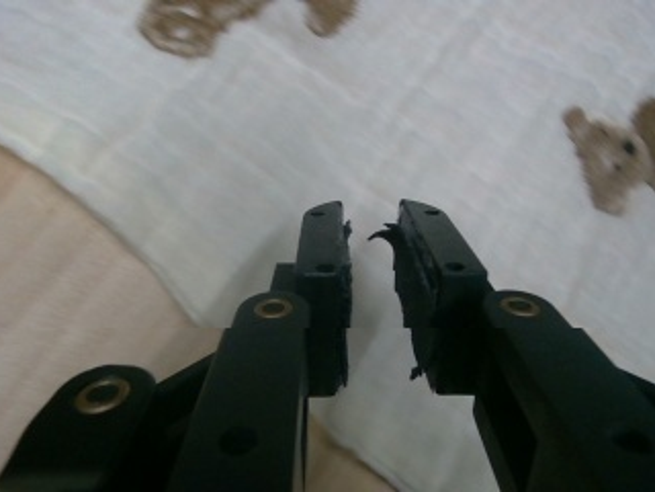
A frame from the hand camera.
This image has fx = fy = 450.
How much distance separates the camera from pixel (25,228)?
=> Somewhere near 11.7 cm.
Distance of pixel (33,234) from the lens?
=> Close to 11.6 cm.
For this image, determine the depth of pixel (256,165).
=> Maybe 13.1 cm.
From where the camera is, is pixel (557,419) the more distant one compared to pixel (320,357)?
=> No.
